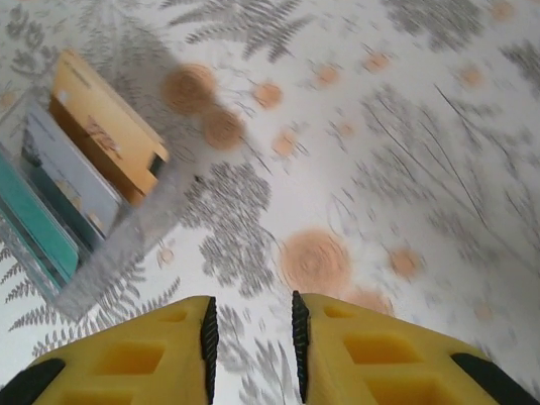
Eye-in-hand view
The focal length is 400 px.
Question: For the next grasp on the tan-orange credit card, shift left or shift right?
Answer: Left.

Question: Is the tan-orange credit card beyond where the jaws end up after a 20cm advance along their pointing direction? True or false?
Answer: False.

